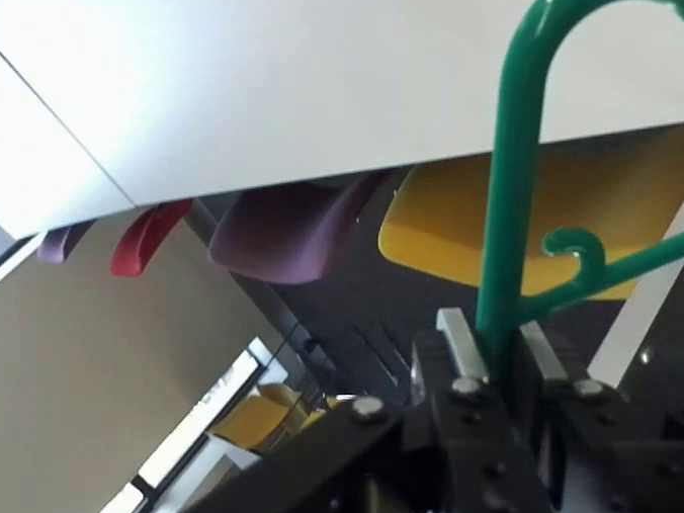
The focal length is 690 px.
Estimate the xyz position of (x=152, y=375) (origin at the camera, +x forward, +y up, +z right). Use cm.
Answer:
(390.4, -67.5, -106.9)

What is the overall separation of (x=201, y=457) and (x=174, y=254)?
1266mm

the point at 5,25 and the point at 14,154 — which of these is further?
the point at 14,154

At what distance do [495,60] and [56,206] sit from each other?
5.687 ft

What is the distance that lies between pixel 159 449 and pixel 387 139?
3540 millimetres

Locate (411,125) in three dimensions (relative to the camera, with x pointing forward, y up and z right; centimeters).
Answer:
(83.8, 15.7, 8.4)

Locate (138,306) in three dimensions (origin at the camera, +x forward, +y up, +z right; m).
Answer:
(3.839, -0.276, -1.126)

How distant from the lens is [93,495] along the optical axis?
145.72 inches

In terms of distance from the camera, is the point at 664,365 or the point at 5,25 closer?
the point at 5,25

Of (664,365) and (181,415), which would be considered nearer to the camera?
(664,365)

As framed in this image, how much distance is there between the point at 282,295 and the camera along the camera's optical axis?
3837 mm

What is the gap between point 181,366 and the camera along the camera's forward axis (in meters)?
4.02

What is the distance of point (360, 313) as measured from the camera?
3.34 m

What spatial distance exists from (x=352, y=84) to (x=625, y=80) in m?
0.34

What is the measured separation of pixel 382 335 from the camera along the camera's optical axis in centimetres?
333.6

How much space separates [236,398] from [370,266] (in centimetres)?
173.1

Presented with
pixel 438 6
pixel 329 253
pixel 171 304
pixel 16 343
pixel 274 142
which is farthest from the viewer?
pixel 171 304

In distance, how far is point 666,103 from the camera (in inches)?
23.96

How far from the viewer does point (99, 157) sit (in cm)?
155.7

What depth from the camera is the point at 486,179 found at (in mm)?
1053

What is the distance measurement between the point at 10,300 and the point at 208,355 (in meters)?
1.16

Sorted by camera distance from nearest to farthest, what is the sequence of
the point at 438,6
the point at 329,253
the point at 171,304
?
the point at 438,6 < the point at 329,253 < the point at 171,304

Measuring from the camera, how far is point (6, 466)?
3.42 meters
